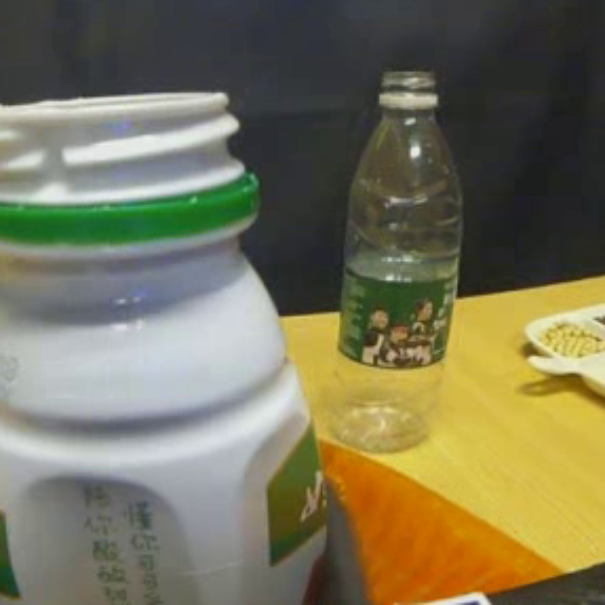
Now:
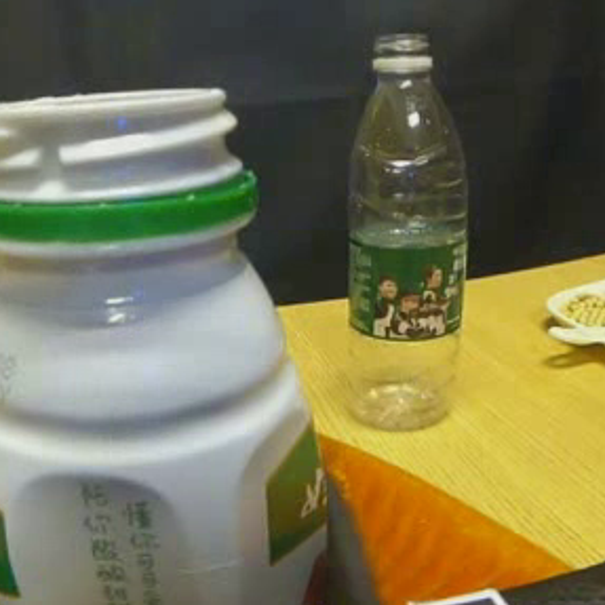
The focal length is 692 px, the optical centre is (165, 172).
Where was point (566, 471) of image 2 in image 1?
[537, 499]
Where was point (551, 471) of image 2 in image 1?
[523, 499]
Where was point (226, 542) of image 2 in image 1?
moved
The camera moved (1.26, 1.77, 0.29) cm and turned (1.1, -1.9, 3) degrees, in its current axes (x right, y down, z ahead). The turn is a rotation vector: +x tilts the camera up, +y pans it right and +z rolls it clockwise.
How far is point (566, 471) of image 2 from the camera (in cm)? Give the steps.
Match in image 1: (537, 499)
Lens distortion: too large to triangulate
Estimated depth ≈ 23.1 cm
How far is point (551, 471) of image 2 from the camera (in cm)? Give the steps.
Match in image 1: (523, 499)
Lens distortion: too large to triangulate
Estimated depth ≈ 23.4 cm
